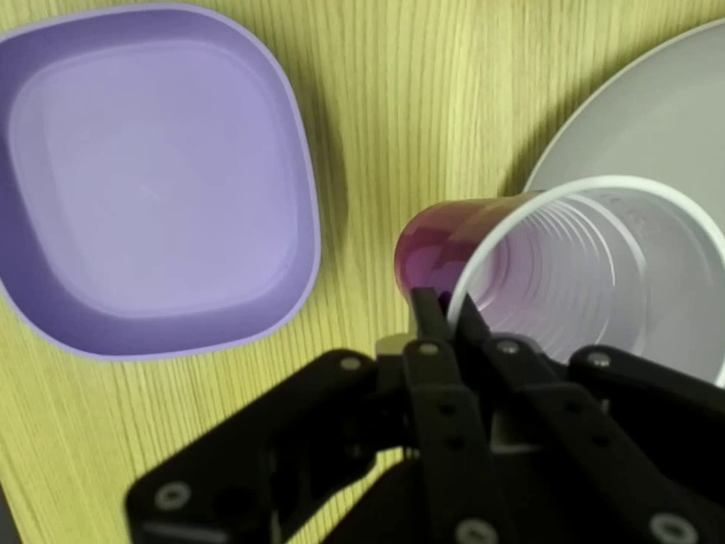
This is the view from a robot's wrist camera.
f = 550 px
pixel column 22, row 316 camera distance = 30 cm.
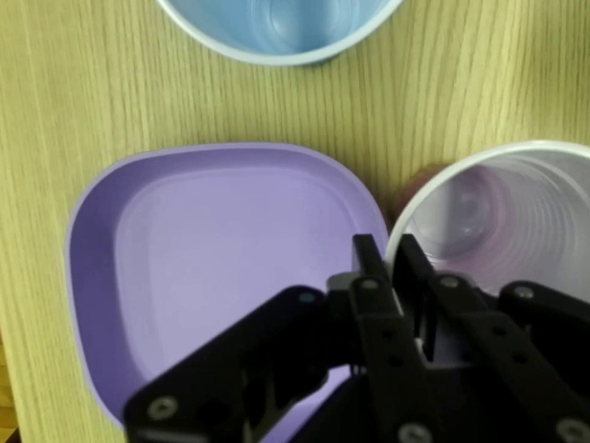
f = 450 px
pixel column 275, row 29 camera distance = 26 cm.
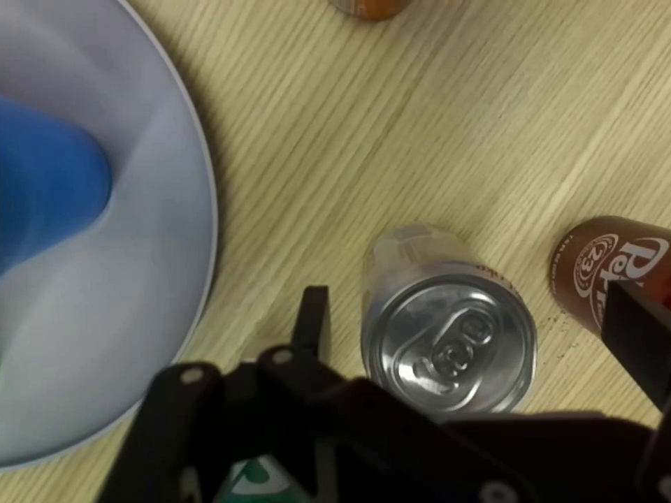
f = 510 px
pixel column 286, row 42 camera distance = 24 cm.
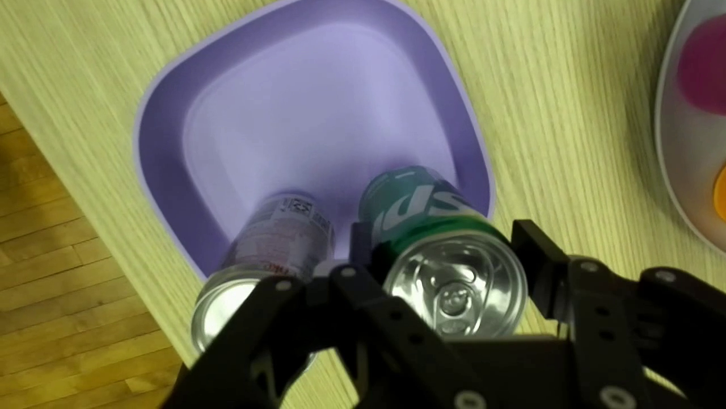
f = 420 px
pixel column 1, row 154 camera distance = 100 cm.
